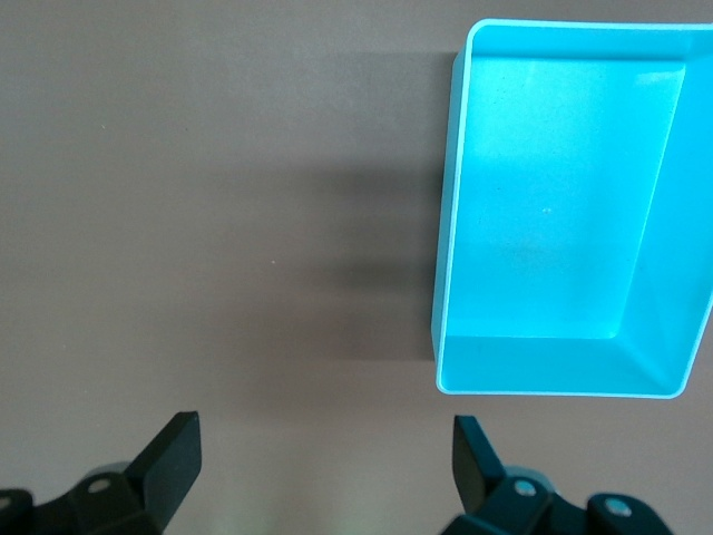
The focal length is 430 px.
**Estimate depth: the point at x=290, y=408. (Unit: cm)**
About 54.5 centimeters.

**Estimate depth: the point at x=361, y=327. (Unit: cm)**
About 50.7 centimeters.

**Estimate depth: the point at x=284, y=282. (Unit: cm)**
About 48.9 centimeters.

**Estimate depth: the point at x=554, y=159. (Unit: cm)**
About 44.1 centimeters.

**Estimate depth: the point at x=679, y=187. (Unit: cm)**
About 41.6 centimeters.

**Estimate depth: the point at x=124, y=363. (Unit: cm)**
About 52.6 centimeters.

